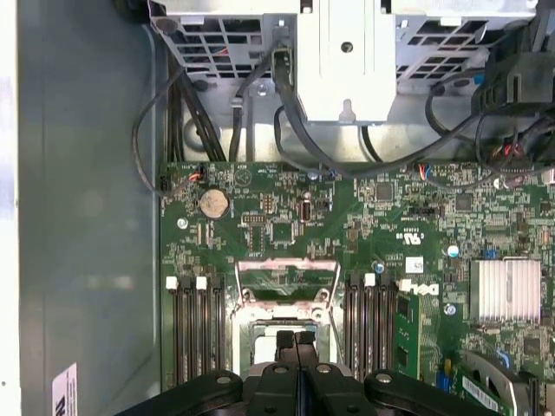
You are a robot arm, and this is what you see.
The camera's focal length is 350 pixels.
Do you think the surface at column 332, row 371 or the surface at column 355, row 220 is closer to the camera?
Answer:
surface at column 332, row 371
which is nearer, the surface at column 85, row 16 or the surface at column 169, row 325
Answer:
surface at column 85, row 16
I'm checking: the cpu cover at pixel column 286, row 264 further than 500 mm from the camera? True or false?
Answer:
False.
From where this photo was taken, how far away is the surface at column 161, row 230, in mm? Just the number.
Answer:
250
What's the camera depth reading for the surface at column 151, row 382, in mm? Just the number.
Answer:
236
I want to know how far the surface at column 169, row 325 is from the cpu cover at pixel column 286, row 264. (in mm) Just the number.
Answer:
96
